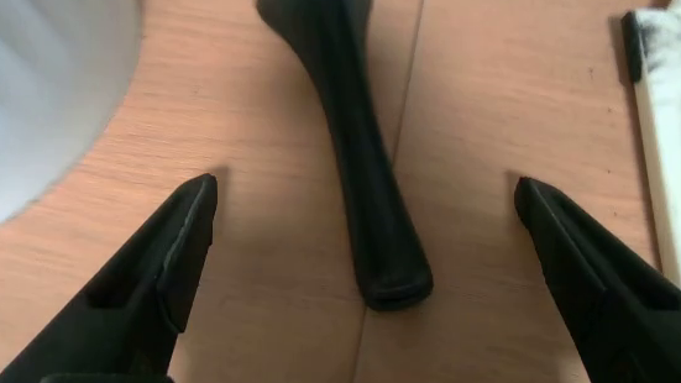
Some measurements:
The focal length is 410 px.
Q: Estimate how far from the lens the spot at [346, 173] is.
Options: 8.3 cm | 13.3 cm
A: 13.3 cm
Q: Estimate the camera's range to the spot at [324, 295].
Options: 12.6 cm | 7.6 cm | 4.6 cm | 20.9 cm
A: 12.6 cm
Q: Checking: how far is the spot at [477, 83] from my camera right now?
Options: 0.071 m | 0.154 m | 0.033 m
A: 0.154 m
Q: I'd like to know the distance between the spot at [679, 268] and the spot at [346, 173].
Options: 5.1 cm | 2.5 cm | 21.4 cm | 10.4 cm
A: 10.4 cm
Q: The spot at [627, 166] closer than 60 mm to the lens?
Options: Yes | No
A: No
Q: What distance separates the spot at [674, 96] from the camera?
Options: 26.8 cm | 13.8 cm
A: 13.8 cm
